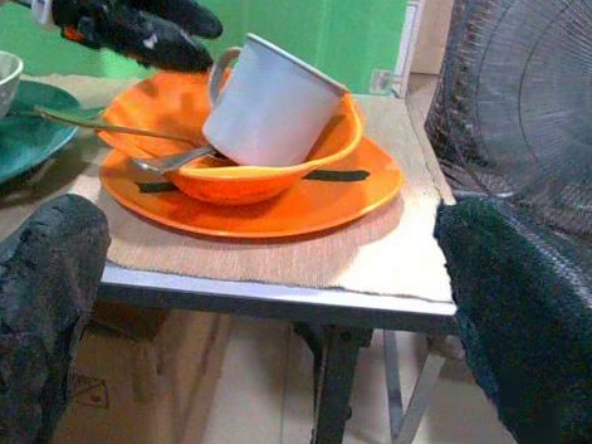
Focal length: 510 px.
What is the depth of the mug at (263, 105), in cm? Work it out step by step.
Physical span ≈ 8.2 cm
Opposite edges: (231, 159), (293, 57)
Apparent span = sqrt((293 - 231)^2 + (159 - 57)^2) = 119 px
Distance = focal length * physical span / apparent span = 510 * 8.2 / 119 = 35.1 cm
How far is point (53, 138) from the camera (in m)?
0.412
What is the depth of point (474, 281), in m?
0.085
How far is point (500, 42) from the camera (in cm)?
64.8
